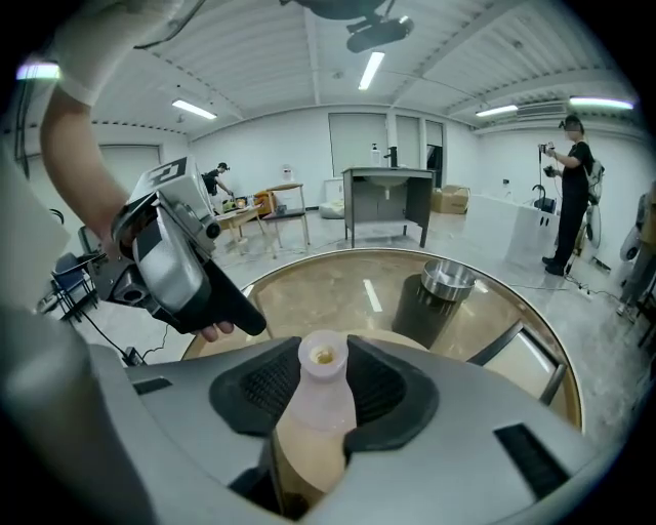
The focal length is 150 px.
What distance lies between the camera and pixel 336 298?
1.411ft

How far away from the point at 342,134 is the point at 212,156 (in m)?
3.83

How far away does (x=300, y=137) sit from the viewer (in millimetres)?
3465

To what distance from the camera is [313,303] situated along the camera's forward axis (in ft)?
1.35

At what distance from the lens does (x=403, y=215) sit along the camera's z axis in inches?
68.15

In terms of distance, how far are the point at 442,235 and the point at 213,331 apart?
2.44m

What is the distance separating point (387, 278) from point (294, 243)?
64.90 inches

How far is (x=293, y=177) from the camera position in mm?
3914

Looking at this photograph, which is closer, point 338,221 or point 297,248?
point 297,248

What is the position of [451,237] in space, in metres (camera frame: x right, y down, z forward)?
(1.707, -0.333, 1.678)

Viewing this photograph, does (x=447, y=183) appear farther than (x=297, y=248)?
Yes

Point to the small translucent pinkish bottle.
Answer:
(322, 361)

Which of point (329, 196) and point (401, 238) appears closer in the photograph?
point (401, 238)

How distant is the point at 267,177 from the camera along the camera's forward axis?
3896 mm

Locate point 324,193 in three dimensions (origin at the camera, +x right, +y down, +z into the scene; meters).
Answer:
(0.061, -1.957, 4.137)

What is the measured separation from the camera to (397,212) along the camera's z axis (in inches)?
67.61

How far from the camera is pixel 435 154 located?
365.5 cm

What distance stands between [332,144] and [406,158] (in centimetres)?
220.7
